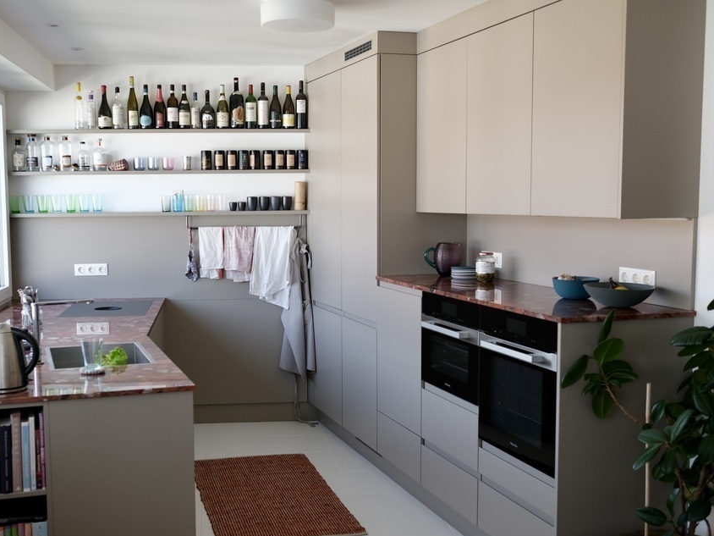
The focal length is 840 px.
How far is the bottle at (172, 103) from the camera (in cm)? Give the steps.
Opposite edges: (171, 84), (172, 128)
Real size ≈ 30.3 cm
Size in the image = √((172 - 171)² + (128 - 84)²) = 44 px
Depth = focal length × real size / size in the image = 840 × 30.3 / 44 = 578.5 cm
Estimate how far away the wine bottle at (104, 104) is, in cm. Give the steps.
Opposite edges: (102, 85), (105, 129)
Real size ≈ 30.2 cm
Size in the image = √((105 - 102)² + (129 - 85)²) = 44 px
Depth = focal length × real size / size in the image = 840 × 30.2 / 44 = 576.5 cm
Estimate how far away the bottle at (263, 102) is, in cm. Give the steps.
Opposite edges: (263, 82), (263, 128)
Real size ≈ 32.4 cm
Size in the image = 128 - 82 = 46 px
Depth = focal length × real size / size in the image = 840 × 32.4 / 46 = 591.7 cm
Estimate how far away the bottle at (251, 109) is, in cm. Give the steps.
Opposite edges: (250, 84), (251, 128)
Real size ≈ 30.5 cm
Size in the image = √((251 - 250)² + (128 - 84)²) = 44 px
Depth = focal length × real size / size in the image = 840 × 30.5 / 44 = 582.3 cm
